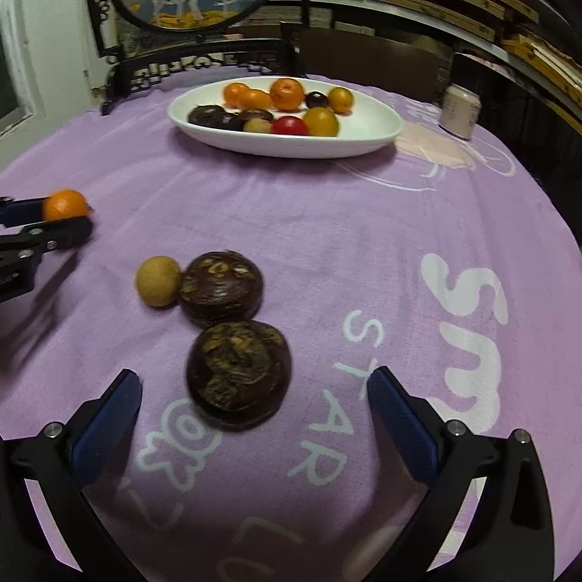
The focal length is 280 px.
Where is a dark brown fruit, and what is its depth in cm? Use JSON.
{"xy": [238, 372], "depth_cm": 9.3}
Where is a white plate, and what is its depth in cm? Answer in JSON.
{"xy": [372, 124], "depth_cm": 25.8}
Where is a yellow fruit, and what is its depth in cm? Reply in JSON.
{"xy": [159, 277], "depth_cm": 12.4}
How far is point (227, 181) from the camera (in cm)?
19.9
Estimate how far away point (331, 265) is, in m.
0.150
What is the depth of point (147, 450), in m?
0.095
